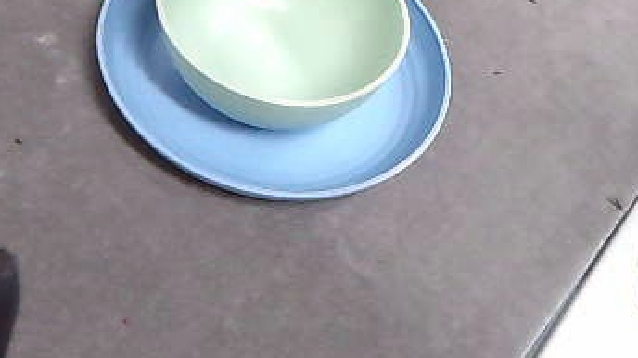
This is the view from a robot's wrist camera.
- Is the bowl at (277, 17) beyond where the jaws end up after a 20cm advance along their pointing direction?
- Yep
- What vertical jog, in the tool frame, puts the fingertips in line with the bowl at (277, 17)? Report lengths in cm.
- Down 8.0cm
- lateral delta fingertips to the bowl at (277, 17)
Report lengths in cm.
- Left 3.5cm
